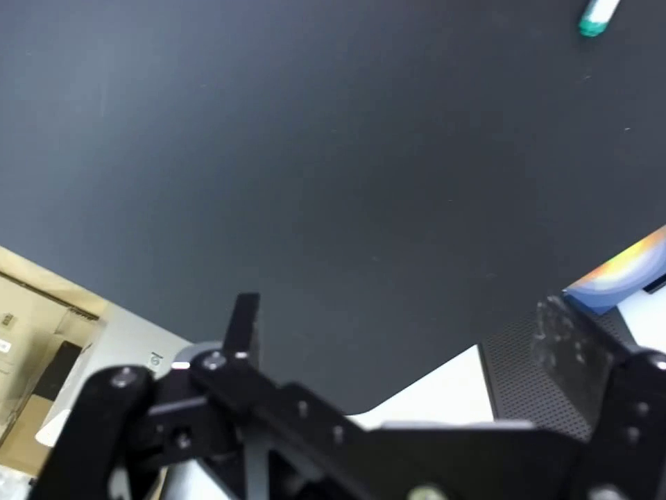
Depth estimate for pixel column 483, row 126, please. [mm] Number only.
497
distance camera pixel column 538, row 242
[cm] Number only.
58.4
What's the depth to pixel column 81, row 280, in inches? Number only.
25.8
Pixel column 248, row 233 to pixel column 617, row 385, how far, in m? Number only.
0.518
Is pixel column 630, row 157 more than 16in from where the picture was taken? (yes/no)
yes
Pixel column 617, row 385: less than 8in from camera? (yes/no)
yes
